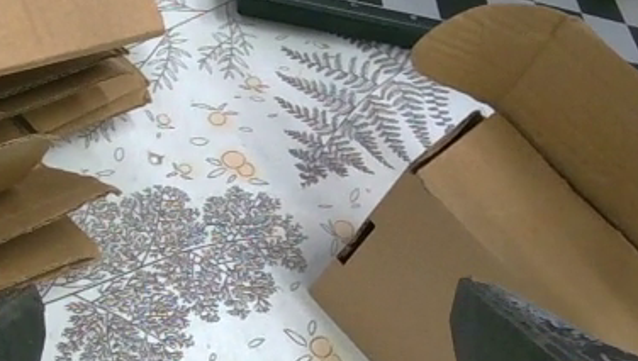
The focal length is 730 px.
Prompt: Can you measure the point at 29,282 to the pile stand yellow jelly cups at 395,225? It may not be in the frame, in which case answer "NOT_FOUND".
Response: NOT_FOUND

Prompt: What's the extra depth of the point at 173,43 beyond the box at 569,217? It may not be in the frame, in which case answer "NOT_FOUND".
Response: 11.1 cm

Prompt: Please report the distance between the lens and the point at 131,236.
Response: 29.5 cm

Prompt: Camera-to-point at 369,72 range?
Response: 40.7 cm

